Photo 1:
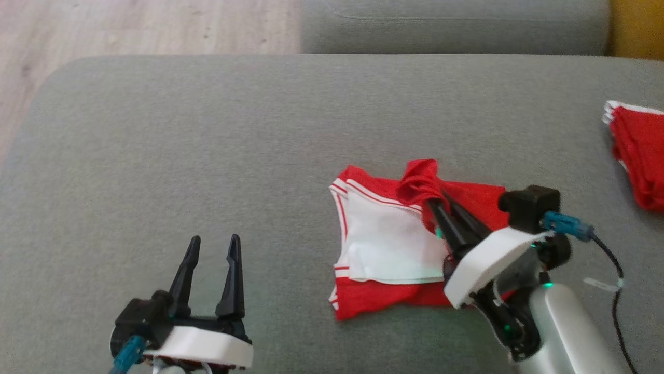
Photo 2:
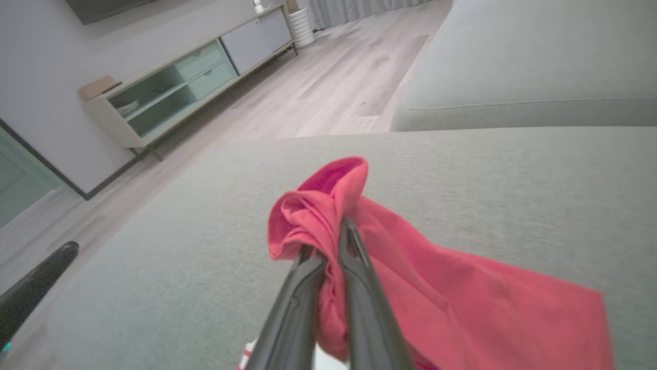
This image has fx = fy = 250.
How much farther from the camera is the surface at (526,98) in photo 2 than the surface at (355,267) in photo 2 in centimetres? Approximately 33.3 cm.
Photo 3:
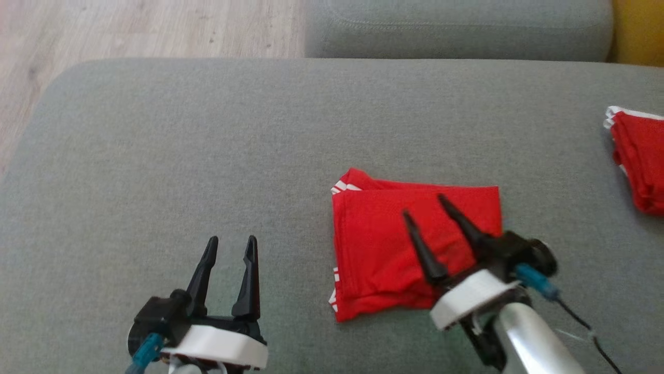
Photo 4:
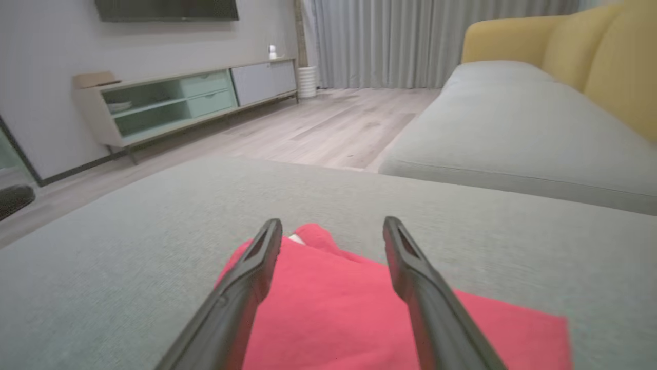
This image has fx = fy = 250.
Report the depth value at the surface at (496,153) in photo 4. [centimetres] About 48.7 cm.
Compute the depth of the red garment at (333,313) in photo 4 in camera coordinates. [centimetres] The depth is 14.7 cm.
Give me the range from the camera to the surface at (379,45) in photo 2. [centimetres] 208.5 cm.
